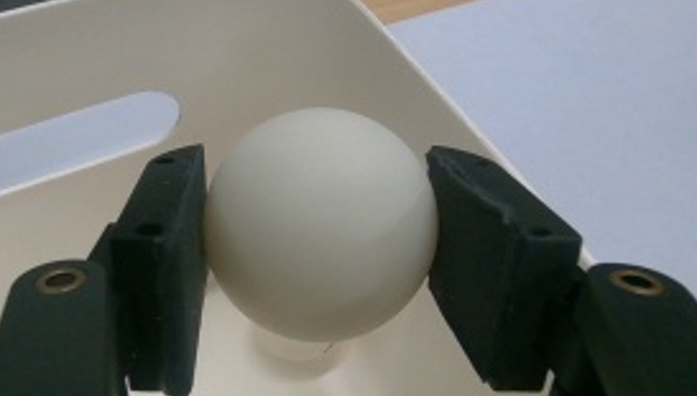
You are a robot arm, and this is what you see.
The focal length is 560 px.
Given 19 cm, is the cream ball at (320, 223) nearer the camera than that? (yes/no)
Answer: Yes
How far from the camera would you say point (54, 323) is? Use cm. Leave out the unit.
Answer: 6.4
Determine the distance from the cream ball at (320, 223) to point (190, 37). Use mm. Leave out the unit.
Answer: 97
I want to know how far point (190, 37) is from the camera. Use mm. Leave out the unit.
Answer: 167
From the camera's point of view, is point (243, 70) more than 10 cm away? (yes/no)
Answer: Yes
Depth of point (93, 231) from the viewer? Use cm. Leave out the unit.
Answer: 20.4
